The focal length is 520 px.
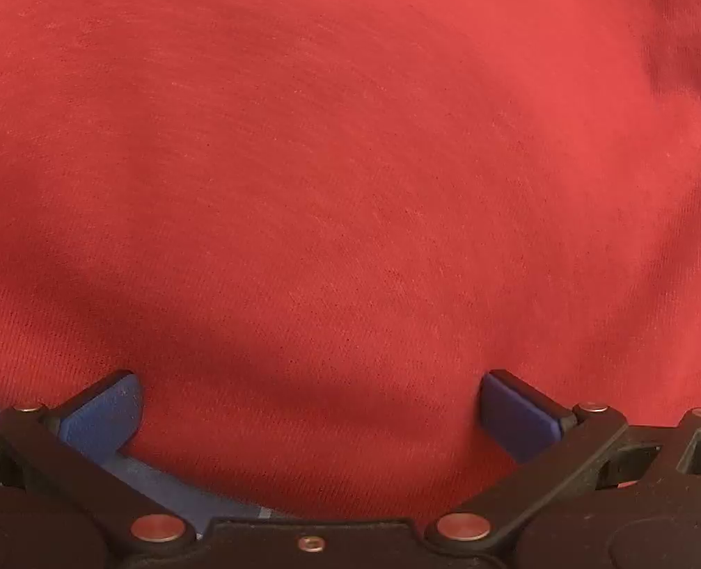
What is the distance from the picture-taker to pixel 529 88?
0.16 m

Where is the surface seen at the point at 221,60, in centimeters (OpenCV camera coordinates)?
(-3.7, -6.5, 13.7)

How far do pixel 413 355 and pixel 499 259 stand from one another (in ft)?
0.13

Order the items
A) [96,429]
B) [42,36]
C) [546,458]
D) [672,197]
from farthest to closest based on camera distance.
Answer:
1. [672,197]
2. [42,36]
3. [96,429]
4. [546,458]

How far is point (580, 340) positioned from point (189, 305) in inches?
4.66

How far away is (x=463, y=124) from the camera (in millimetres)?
155

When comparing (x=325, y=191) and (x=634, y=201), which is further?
(x=634, y=201)

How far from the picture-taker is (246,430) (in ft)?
0.45

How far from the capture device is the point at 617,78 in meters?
0.17

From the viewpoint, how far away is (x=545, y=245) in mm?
156

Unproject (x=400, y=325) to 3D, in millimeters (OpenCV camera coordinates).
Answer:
(14, 11, 142)

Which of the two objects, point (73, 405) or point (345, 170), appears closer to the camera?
point (73, 405)

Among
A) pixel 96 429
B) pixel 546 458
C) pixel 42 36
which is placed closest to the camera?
pixel 546 458

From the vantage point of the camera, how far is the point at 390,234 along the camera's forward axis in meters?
0.14

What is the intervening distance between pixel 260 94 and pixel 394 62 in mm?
44

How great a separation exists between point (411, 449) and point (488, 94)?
11.4 centimetres

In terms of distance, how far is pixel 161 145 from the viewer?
132 mm

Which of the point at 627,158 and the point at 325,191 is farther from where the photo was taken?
the point at 627,158

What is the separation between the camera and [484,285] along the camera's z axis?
0.15 meters

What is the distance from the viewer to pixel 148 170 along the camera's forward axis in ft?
0.43

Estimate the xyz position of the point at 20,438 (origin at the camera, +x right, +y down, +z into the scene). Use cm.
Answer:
(-5.4, 2.7, 7.1)

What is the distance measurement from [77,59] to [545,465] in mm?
155
